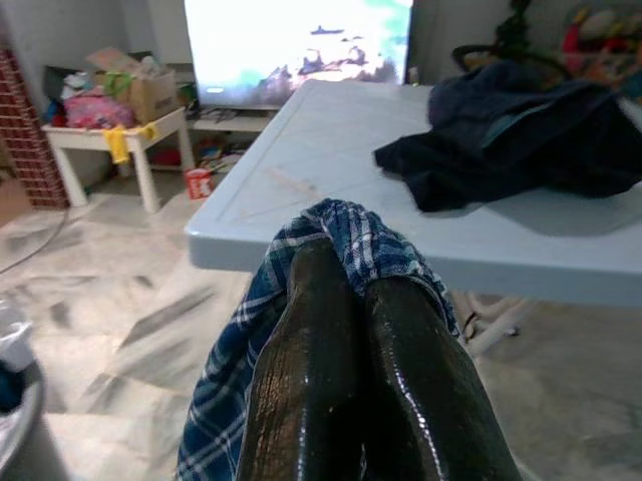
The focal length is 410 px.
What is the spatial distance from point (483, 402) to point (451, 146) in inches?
16.49

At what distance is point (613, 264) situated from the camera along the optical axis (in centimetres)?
38.1

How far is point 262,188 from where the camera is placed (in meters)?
0.50

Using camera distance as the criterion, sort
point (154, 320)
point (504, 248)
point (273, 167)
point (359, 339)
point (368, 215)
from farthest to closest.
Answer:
point (154, 320), point (273, 167), point (504, 248), point (368, 215), point (359, 339)

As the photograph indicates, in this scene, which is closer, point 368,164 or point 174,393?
point 368,164

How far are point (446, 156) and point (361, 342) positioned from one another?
0.42 metres

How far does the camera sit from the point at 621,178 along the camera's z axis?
46.4 centimetres

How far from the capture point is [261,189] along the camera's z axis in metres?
0.50

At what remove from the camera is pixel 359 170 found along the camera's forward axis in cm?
55.3

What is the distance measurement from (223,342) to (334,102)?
0.83 m

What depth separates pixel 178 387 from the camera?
41.81 inches

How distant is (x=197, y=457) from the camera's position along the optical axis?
0.13 metres

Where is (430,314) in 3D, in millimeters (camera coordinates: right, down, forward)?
(17, 12, 66)

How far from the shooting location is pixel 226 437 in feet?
0.42

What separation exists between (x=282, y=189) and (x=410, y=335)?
0.45m

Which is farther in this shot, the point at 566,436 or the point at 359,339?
the point at 566,436

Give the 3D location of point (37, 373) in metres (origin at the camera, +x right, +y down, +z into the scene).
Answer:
(-0.322, 0.150, 0.452)
